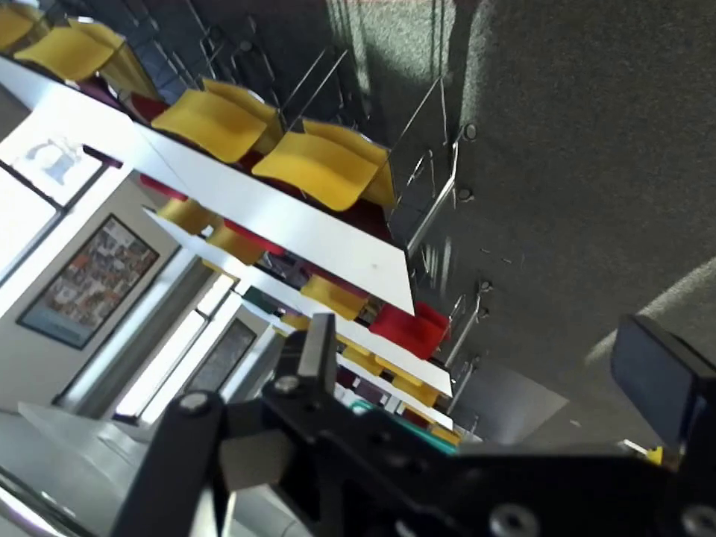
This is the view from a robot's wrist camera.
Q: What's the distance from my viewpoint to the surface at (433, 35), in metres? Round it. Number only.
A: 2.0
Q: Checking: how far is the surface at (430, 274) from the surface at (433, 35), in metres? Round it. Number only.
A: 2.4
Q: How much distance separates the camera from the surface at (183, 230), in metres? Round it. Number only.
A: 4.3
